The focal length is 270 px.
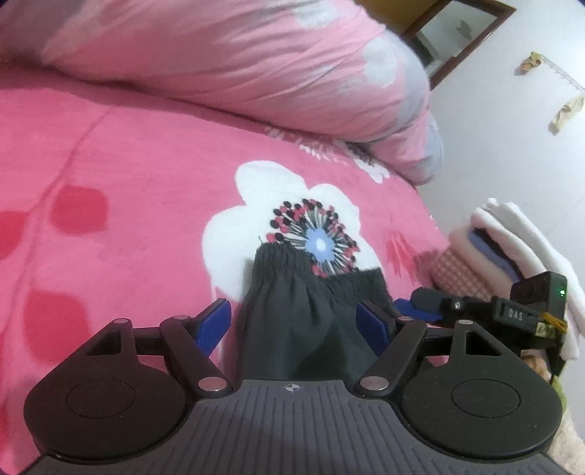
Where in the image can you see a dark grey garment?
[292,329]

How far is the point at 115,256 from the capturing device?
150 millimetres

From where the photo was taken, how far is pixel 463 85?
1.316 metres

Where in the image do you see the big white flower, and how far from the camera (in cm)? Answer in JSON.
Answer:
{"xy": [255, 204], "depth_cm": 26.4}

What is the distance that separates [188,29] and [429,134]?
0.717 meters

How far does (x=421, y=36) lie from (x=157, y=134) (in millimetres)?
2660

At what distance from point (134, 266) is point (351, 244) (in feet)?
0.828

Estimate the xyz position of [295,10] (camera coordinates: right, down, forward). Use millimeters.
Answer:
(1, -261, 228)

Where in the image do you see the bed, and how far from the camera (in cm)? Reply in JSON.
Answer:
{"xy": [128, 219], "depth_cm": 17.0}

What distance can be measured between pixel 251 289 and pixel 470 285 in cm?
37.9

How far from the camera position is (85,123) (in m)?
0.177

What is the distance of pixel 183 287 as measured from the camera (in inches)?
6.75

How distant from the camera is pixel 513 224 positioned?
1.023 feet

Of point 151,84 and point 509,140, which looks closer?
point 151,84

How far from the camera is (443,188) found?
1.404 meters

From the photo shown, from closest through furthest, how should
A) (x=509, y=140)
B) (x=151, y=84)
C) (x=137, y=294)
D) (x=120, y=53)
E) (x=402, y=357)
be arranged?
(x=402, y=357), (x=137, y=294), (x=120, y=53), (x=151, y=84), (x=509, y=140)

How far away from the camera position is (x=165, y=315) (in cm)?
15.2

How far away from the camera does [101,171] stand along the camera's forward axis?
0.562 ft

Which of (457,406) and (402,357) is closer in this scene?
(457,406)

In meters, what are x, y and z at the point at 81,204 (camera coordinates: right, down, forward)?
(-0.148, -0.026, 0.148)

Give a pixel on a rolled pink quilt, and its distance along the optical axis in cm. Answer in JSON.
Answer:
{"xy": [238, 61], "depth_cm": 24.2}
